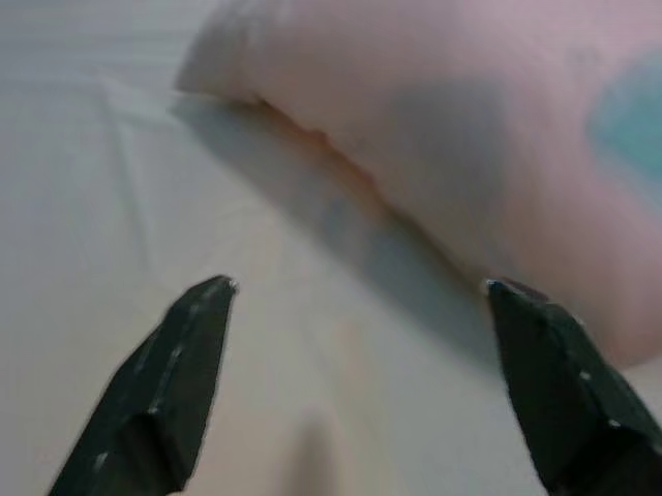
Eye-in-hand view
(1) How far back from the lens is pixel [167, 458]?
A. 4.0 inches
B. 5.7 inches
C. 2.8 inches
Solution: C. 2.8 inches
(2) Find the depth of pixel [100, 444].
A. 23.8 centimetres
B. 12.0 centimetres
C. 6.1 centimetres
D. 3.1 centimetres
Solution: C. 6.1 centimetres
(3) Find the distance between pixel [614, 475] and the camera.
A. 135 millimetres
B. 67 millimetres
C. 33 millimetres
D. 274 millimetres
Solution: B. 67 millimetres
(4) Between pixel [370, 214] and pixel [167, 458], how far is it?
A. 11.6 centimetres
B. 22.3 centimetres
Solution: B. 22.3 centimetres
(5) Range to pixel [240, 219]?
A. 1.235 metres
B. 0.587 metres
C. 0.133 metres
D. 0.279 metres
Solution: D. 0.279 metres
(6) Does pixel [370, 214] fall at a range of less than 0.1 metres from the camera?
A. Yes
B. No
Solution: B. No
